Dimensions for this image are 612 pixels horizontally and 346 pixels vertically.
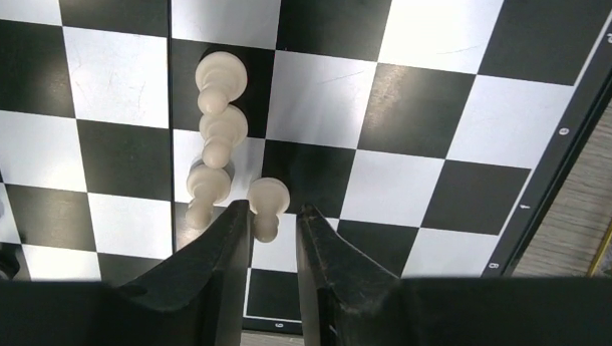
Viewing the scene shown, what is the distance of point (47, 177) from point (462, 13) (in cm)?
15.1

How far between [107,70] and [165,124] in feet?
0.081

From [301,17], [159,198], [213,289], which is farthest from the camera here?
[159,198]

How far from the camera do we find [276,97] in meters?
0.139

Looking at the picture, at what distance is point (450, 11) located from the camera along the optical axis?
12.6 centimetres

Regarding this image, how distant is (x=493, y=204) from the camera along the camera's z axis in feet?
0.546

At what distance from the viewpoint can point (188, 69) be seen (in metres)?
0.133

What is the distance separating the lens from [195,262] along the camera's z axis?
8.8 centimetres

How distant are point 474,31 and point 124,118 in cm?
11.4

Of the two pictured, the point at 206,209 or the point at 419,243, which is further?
the point at 419,243

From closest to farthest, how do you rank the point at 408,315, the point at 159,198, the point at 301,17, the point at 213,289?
the point at 408,315 → the point at 213,289 → the point at 301,17 → the point at 159,198

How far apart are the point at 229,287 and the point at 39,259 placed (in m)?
0.132

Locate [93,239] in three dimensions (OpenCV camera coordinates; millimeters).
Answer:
(-86, 27, 172)

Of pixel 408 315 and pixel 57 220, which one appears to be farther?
pixel 57 220

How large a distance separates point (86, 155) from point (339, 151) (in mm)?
90

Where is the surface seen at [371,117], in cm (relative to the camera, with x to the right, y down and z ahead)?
(2.1, -1.8, 14.5)

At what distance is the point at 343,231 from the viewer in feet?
0.565

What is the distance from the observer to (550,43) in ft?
0.435

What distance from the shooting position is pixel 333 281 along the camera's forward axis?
79mm

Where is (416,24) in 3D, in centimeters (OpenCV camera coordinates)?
(3.2, -4.4, 12.8)

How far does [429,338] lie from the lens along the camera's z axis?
32mm

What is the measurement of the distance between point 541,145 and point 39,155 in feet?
0.577

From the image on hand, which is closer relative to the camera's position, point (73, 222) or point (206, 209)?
point (206, 209)
